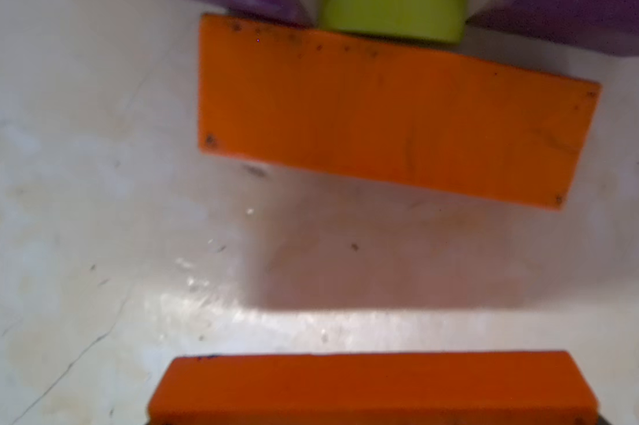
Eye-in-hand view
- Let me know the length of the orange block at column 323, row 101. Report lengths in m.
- Around 0.090 meters.
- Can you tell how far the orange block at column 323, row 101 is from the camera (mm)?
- Around 90 millimeters.
